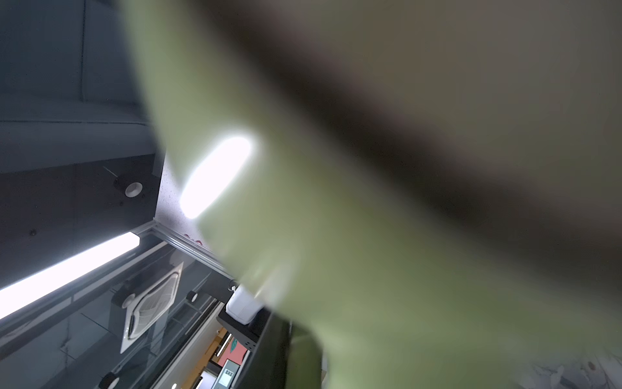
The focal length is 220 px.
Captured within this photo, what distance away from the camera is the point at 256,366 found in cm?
6.1

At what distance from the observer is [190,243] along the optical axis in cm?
84.8

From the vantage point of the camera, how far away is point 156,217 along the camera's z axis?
0.854m

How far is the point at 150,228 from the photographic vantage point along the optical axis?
2.704 ft

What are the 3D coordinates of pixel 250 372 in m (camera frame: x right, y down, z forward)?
(-0.016, 0.046, 0.059)

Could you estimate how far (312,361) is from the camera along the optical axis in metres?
0.063

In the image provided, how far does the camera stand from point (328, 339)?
0.069 meters

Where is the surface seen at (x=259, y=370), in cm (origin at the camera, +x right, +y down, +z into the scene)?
(-1.3, 4.6, 5.9)

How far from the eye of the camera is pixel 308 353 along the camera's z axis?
65 mm

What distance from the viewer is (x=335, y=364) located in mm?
66

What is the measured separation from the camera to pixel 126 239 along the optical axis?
0.722 meters

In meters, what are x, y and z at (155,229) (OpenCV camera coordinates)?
(-0.588, 0.140, 0.835)
